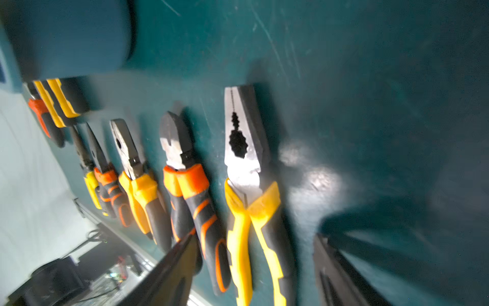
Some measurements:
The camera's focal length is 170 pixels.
- tip-to-yellow pliers seen at column 245, row 159 offset: left: 0.1 inches, up: 1.8 inches and forward: 0.5 inches
